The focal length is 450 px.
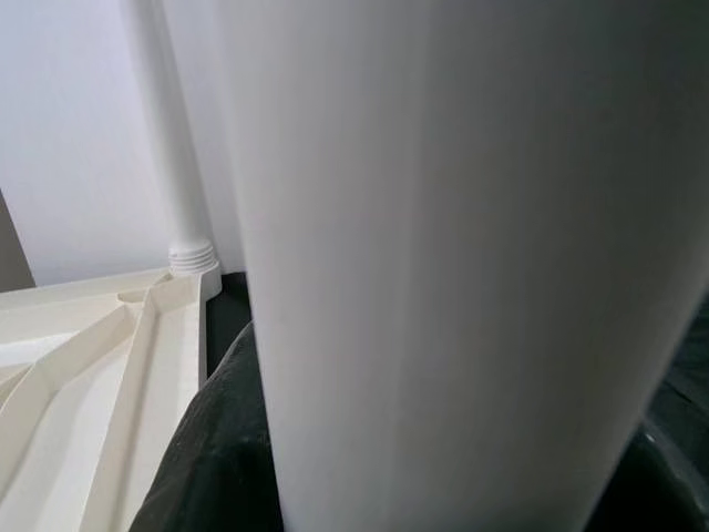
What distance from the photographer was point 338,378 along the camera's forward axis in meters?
0.053

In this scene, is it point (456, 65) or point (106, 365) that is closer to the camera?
point (456, 65)

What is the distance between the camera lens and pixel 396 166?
0.137ft

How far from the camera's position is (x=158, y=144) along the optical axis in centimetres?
46.8

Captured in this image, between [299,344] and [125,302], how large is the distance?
1.693 feet

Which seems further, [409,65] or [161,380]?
[161,380]

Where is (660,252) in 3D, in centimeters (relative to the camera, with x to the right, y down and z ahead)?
(3.1, -0.1, 4.5)

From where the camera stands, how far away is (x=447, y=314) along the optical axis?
4.6 cm

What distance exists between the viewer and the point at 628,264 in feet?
0.147

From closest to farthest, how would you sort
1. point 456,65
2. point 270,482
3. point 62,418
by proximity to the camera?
point 456,65, point 270,482, point 62,418

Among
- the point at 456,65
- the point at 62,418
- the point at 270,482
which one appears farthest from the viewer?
the point at 62,418

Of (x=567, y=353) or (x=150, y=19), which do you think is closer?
(x=567, y=353)

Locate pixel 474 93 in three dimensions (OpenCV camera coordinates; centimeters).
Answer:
(1.0, -1.4, 3.8)

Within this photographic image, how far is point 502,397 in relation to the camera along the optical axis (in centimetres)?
5.0

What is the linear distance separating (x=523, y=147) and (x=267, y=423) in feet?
0.152

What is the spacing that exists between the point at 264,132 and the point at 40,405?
16.38 inches

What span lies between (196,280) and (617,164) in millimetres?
476

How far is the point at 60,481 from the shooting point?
28.2 centimetres

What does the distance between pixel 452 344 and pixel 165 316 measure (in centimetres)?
48.2

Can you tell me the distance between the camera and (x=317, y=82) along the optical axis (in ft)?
0.135

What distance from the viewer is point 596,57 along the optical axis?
36mm

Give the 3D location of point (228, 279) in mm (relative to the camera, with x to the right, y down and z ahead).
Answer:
(-147, 22, 521)

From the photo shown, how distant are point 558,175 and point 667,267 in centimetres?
1.8
